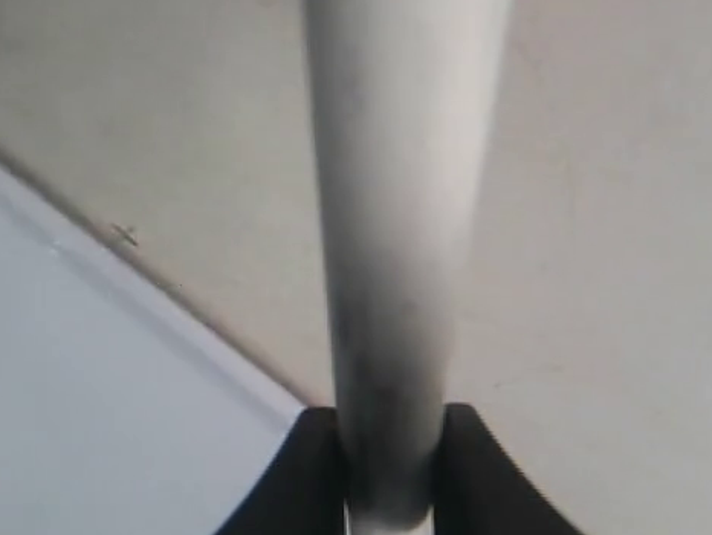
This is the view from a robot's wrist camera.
[request] When you look at this photo, can you tell me which of the two, the spot at pixel column 25, row 366 or the spot at pixel column 456, row 424, is positioned farther away from the camera that took it? Answer in a sentence.
[reply] The more distant is the spot at pixel column 25, row 366.
[request] the spot at pixel column 266, row 68 further from lens than the spot at pixel column 535, row 505
Write 1 for yes and 0 for no.
[reply] 1
[request] Estimate the distance between the camera and the spot at pixel column 258, row 184. Tell me briefly.
[reply] Somewhere near 8.8 inches.
[request] Can you tell if the spot at pixel column 509, row 141 is more than 5 inches away from the camera? Write 1 for yes and 0 for no.
[reply] 1
[request] please estimate depth for the spot at pixel column 631, row 179
Tell me briefly.
[reply] Estimated at 8.1 inches.
